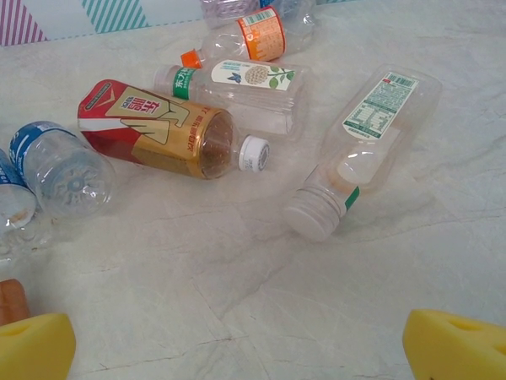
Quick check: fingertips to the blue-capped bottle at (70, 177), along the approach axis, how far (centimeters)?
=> 18.7 centimeters
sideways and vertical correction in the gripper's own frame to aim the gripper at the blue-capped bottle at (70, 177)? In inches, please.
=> left by 5.4 inches; down by 1.1 inches
